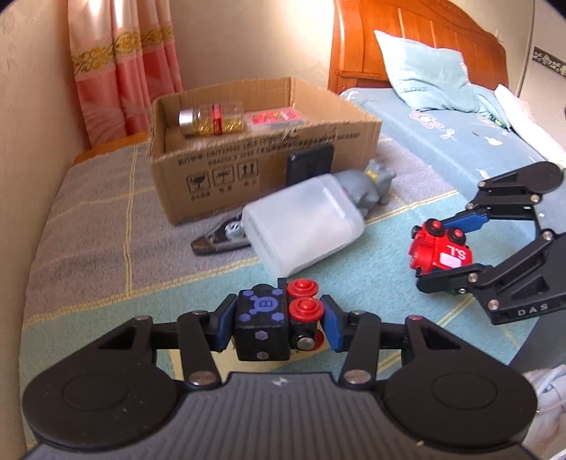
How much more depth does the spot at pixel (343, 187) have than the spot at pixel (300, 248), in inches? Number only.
2.0

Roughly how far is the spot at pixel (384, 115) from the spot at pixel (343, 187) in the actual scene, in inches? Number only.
29.6

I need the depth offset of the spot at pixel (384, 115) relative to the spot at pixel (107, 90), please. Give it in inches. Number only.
16.3

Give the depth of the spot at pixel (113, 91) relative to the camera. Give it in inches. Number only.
15.9

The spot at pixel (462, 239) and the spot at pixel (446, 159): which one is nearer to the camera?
spot at pixel (462, 239)

